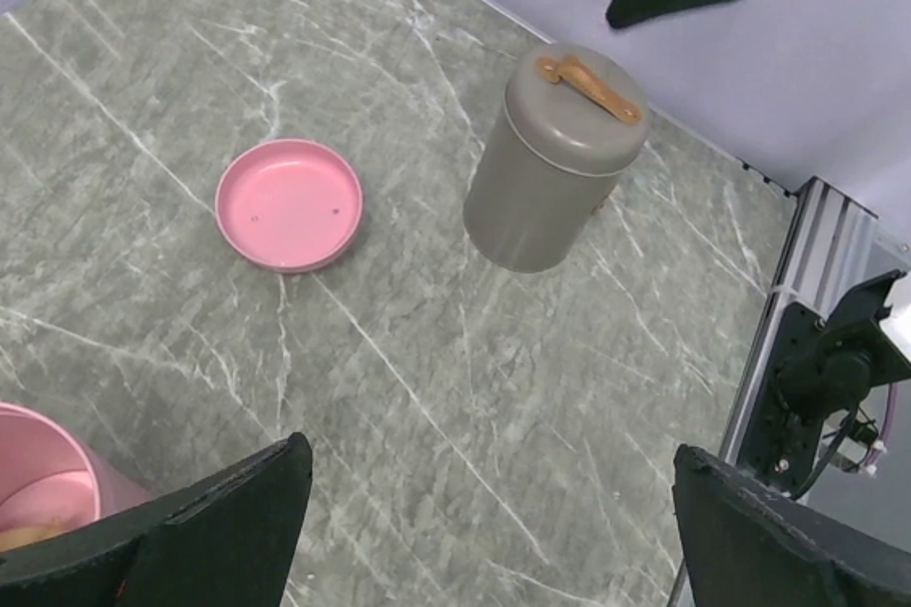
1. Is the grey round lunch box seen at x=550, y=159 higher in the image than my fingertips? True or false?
True
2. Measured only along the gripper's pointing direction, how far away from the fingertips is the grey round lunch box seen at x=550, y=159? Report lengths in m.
About 0.319 m
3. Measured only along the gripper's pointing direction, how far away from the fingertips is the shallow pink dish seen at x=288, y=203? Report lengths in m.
About 0.358 m
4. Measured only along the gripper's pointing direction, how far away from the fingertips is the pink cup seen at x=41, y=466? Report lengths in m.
About 0.118 m
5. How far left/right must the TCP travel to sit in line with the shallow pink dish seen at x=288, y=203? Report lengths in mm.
Left: 185 mm
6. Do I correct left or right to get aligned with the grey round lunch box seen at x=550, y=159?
Right
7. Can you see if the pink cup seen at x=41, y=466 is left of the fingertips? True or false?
True
